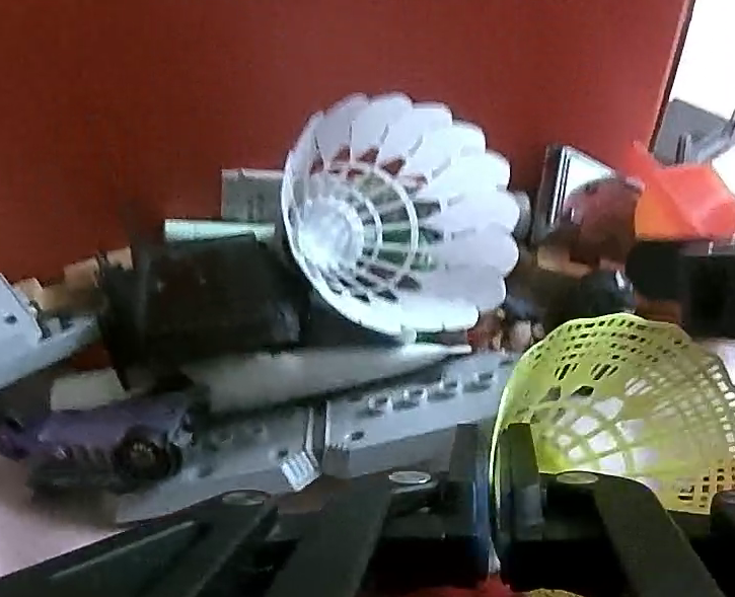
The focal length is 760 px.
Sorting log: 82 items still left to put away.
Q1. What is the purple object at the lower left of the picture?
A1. It is a toy car.

Q2. What is the direct line distance between the purple toy car at (107,440) and the white shuttlecock at (401,227)? Reply in plain English.
A2. That's roughly 10.4 cm.

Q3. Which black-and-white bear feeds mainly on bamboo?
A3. The giant panda

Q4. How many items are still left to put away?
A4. There are 82 items still left to put away.

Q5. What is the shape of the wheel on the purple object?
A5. Round

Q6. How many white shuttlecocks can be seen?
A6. There is one white shuttlecock.

Q7. How far away from the viewer does the purple toy car at (107,440) sit? Reply in plain English.
A7. It's about 19.7 cm away.

